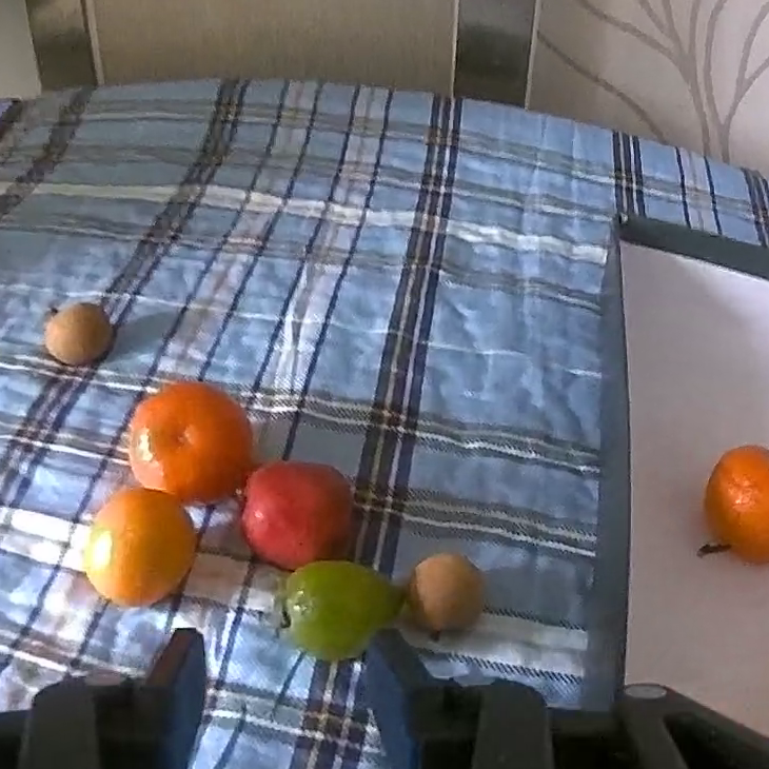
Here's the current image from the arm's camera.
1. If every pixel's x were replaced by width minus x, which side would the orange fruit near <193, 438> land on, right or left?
Right.
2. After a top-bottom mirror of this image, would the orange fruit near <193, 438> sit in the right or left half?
Left.
